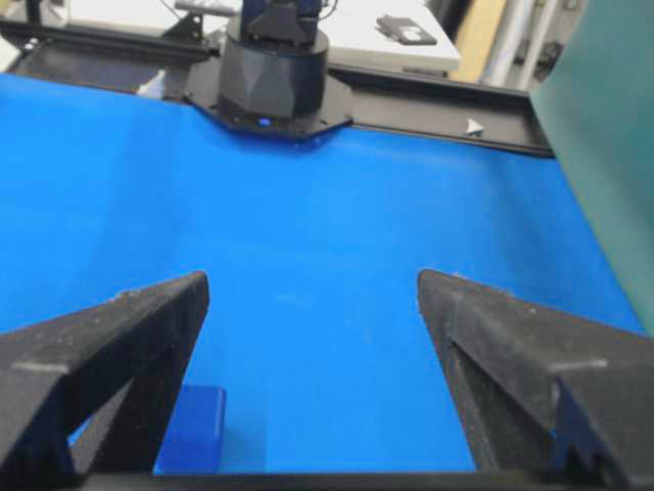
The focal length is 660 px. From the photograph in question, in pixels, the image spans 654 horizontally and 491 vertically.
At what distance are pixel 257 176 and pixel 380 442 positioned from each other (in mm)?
330

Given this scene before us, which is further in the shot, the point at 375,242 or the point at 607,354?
the point at 375,242

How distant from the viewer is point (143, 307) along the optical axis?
4.70 inches

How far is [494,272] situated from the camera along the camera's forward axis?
644mm

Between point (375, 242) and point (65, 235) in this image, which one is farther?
point (375, 242)

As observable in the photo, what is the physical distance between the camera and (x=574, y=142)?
2.669ft

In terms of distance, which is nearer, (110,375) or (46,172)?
(110,375)

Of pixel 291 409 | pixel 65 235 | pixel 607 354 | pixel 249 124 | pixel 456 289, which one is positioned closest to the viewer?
pixel 607 354

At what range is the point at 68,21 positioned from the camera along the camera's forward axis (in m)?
0.897

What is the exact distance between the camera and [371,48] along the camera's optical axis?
1.121 m

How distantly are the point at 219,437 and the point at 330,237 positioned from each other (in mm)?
283

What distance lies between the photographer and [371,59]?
44.43 inches

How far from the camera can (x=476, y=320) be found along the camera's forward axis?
0.115 meters

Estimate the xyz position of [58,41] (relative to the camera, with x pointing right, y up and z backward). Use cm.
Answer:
(-33.8, 27.2, -84.9)

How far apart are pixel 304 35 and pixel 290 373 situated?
416 mm

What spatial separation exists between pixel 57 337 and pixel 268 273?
18.92 inches

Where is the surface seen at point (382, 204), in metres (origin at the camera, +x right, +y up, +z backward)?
(0.063, 0.052, -0.697)

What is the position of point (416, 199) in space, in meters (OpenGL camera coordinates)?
(0.100, 0.058, -0.713)

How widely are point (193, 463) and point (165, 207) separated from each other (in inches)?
11.32

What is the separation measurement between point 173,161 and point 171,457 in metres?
0.367

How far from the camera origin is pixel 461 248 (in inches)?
26.15

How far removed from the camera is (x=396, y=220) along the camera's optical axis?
2.229 feet

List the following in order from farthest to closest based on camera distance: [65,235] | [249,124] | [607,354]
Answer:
[249,124]
[65,235]
[607,354]
